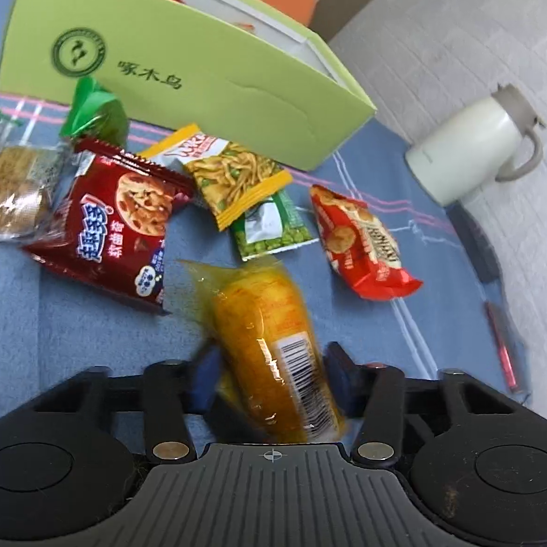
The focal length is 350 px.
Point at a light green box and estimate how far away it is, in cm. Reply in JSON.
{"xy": [186, 69], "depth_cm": 19.1}
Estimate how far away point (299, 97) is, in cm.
23.7
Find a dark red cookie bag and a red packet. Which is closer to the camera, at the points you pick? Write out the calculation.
Dark red cookie bag: pixel (116, 228), depth ≈ 14.0 cm
Red packet: pixel (363, 246), depth ≈ 24.6 cm
Depths: 14.0 < 24.6
Closer: dark red cookie bag
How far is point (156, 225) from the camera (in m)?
0.15
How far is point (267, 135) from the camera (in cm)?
26.4
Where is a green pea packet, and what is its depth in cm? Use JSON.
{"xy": [270, 228], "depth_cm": 20.9}
